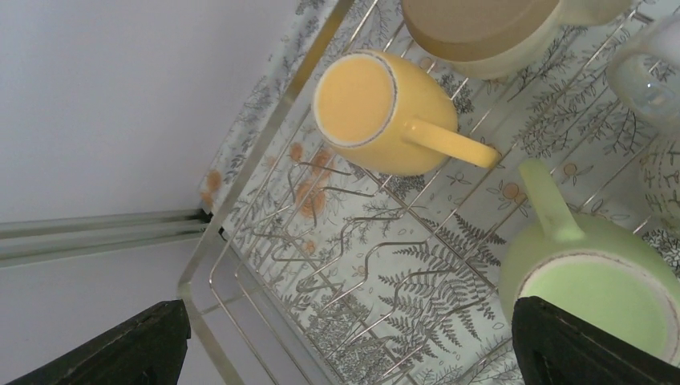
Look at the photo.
### In an image editor, if I drag the pale green mug at (579,262) horizontally until it overlaps the gripper, which direction, left or right, do I drag?
A: right
B: left
B: left

### Does moving the pale green mug at (579,262) a short way to the right in the image take it farther from the yellow mug at (383,108)?
A: yes
B: no
A: yes

### In top-left-origin pixel coordinates, would checking whether the y of the pale green mug at (579,262) exceeds the y of the yellow mug at (383,108) return true?
A: yes
B: no
A: yes

### Turn the image a quarter turn counterclockwise. Which of the pale green mug at (579,262) or the yellow mug at (383,108) would then be further right?
A: the pale green mug
B: the yellow mug
A: the pale green mug

